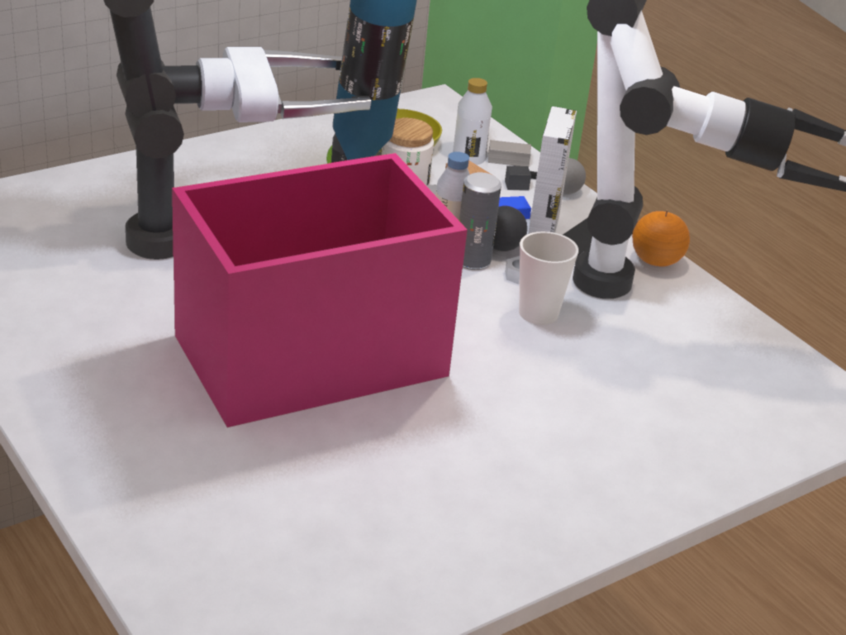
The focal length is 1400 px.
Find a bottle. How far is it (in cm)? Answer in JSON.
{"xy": [373, 73], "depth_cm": 189.9}
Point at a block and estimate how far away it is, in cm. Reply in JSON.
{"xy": [509, 153], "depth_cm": 227.0}
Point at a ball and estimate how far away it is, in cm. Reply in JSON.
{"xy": [509, 228], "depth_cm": 201.7}
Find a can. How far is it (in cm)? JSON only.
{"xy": [479, 217], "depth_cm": 196.0}
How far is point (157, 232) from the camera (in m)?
1.955
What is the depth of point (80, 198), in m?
2.080
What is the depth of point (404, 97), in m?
2.456
